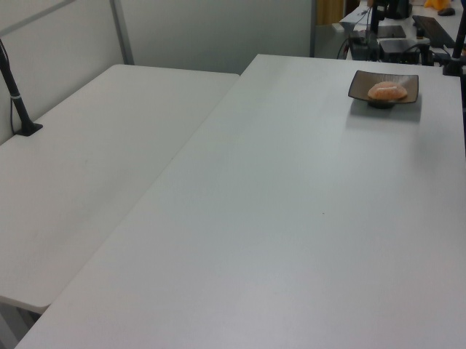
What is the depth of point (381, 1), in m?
1.087
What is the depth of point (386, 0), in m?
1.098
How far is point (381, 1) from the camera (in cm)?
108.6
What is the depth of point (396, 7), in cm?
118.5
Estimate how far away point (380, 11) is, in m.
1.116
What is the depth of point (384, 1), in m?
1.082
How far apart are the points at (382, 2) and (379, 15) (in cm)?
4.3
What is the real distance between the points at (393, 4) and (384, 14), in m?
0.093
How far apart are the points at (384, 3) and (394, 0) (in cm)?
11.7
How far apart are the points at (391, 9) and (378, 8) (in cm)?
10.3
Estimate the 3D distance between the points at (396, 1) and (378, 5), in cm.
10.2
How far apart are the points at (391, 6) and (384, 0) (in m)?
0.126
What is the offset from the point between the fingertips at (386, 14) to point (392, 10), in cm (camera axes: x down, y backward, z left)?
-2.1, -2.6, -2.7
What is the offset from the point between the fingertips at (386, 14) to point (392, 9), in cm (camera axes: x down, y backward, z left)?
-2.3, -2.6, -2.5
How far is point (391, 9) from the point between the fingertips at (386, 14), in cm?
4.3
